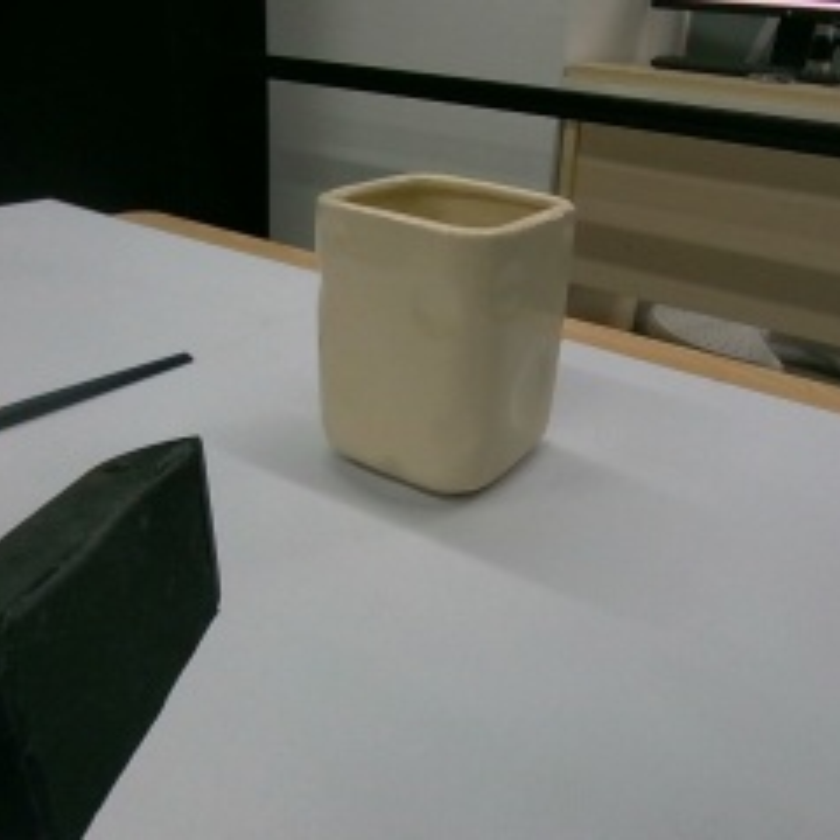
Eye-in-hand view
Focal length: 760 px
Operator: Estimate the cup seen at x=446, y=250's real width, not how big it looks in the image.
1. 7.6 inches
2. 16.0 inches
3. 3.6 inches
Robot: 3.
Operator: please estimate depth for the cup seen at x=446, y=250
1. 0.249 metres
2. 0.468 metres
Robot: 1.
